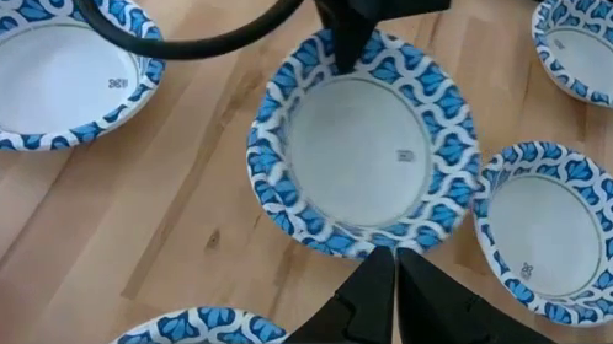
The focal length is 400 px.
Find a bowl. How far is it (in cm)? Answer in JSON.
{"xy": [363, 154], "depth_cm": 36.2}
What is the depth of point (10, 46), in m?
0.361
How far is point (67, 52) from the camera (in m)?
0.379
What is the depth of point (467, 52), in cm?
49.9
